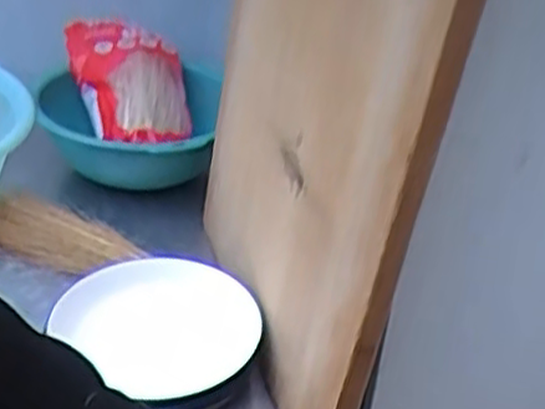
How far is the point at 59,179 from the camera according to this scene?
109.7cm

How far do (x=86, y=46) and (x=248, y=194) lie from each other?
1.524ft

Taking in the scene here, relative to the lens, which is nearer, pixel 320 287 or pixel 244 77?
pixel 320 287

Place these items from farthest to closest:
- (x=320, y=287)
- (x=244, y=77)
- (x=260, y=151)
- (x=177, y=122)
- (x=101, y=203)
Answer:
(x=177, y=122)
(x=101, y=203)
(x=244, y=77)
(x=260, y=151)
(x=320, y=287)

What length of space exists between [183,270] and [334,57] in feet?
1.05

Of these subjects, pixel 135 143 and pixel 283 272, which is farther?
pixel 135 143

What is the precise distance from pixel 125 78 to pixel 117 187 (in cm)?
22.1

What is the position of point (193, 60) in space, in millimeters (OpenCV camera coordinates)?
(-115, -210, 1202)

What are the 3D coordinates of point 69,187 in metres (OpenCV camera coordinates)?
(-0.269, -0.023, 1.091)

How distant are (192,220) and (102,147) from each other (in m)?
0.15

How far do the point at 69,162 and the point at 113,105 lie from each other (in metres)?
0.12

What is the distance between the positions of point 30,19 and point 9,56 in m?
0.07

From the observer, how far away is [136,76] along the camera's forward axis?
1209mm

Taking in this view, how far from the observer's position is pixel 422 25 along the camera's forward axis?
53.7 centimetres

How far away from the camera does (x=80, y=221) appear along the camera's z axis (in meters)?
0.98

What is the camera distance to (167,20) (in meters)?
1.22

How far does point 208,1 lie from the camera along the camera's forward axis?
1.09 m

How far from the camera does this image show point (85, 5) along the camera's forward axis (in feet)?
4.37

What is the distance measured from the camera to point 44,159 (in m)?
1.10

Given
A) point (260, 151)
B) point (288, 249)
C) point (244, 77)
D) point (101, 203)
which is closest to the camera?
point (288, 249)

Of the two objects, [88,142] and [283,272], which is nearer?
[283,272]

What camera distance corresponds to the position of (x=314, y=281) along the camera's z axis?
72.3 centimetres

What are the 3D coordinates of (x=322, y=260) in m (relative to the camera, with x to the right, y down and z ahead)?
(0.044, 0.049, 0.707)
